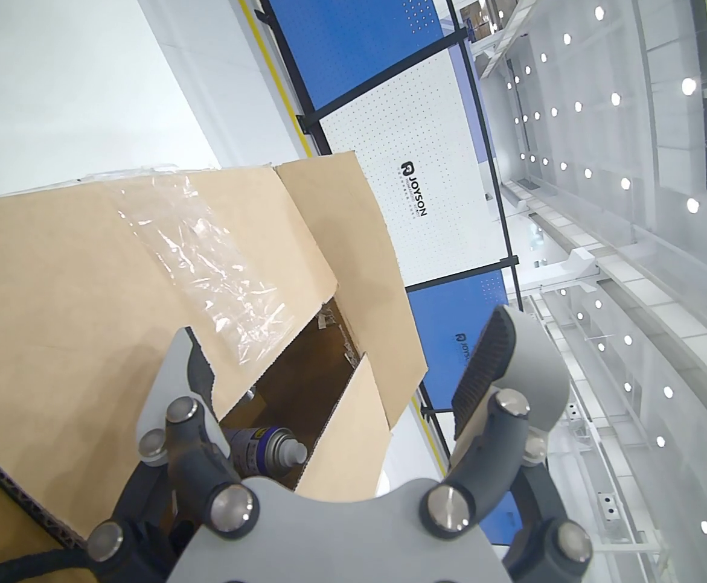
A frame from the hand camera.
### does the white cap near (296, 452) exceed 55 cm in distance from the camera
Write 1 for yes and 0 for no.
0

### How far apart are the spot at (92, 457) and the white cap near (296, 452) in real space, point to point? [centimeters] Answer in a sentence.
In the real scene, the spot at (92, 457) and the white cap near (296, 452) are separated by 17.9 cm, point to point.

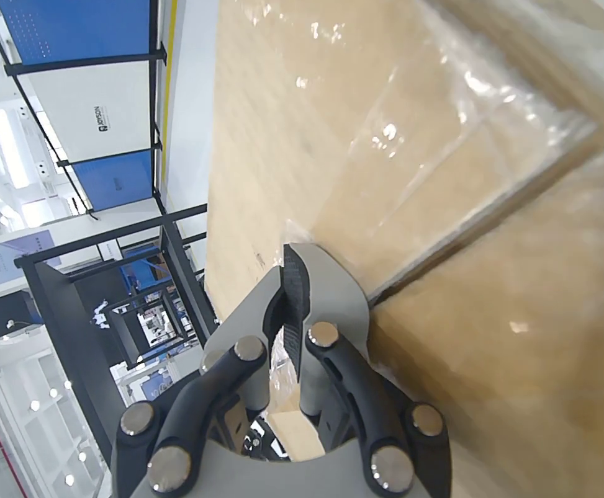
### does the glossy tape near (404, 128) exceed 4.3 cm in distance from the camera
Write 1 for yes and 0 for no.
1

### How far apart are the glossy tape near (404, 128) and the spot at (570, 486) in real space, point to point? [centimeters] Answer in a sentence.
In the real scene, the glossy tape near (404, 128) and the spot at (570, 486) are separated by 8.7 cm, point to point.

